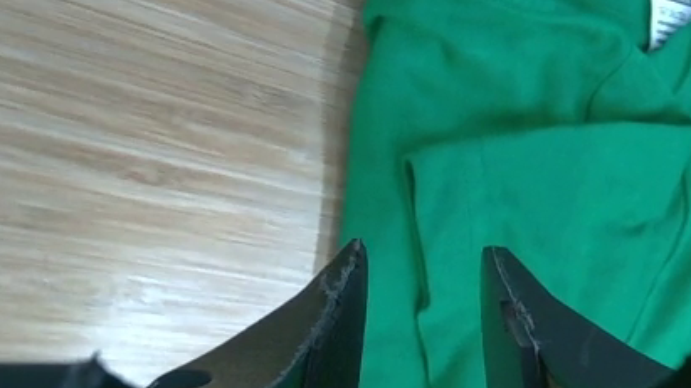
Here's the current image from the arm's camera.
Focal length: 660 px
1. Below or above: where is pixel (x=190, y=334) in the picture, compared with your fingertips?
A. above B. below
B.
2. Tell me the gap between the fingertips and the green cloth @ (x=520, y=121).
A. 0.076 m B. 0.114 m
A.
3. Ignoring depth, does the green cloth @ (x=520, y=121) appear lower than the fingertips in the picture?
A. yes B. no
B.
